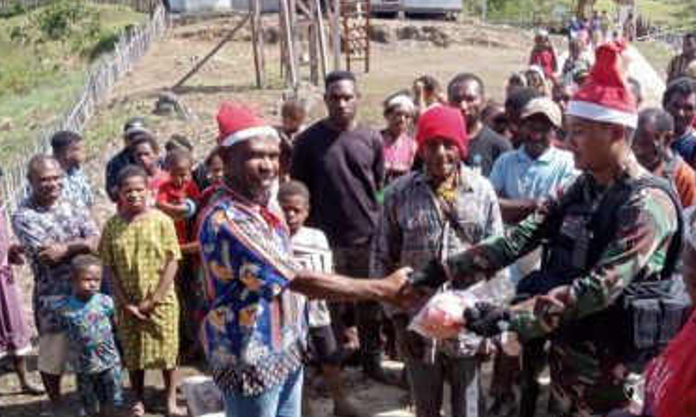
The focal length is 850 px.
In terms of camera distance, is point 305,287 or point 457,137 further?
point 457,137

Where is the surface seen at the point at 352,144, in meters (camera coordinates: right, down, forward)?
(0.03, -0.41, 5.46)

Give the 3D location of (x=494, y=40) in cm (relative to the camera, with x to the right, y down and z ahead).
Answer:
(504, -575, 2905)

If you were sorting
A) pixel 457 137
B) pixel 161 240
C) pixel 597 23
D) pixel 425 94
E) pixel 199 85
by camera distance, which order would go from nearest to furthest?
pixel 457 137 → pixel 161 240 → pixel 425 94 → pixel 199 85 → pixel 597 23

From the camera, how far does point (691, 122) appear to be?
18.1 feet

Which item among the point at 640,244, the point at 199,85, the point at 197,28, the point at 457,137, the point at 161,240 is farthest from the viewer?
the point at 197,28

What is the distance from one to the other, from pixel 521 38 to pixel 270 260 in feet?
94.4

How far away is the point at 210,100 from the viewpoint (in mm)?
18244

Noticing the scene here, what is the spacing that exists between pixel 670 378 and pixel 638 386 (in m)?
0.62

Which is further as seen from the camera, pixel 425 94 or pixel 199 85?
pixel 199 85

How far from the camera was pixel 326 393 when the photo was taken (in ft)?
17.0

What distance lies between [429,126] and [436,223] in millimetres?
460

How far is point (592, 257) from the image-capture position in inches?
115

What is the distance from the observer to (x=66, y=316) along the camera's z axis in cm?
536

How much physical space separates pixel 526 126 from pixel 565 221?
186 cm

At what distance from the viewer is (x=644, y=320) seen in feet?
8.90

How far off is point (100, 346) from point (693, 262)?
4037 mm

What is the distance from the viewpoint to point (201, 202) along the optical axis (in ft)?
19.5

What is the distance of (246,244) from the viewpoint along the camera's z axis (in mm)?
3017

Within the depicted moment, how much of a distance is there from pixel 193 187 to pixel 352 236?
1.51m

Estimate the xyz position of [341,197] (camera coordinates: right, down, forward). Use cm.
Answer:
(-4, -7, 541)

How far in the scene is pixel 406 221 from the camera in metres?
3.95

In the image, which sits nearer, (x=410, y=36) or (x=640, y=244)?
(x=640, y=244)
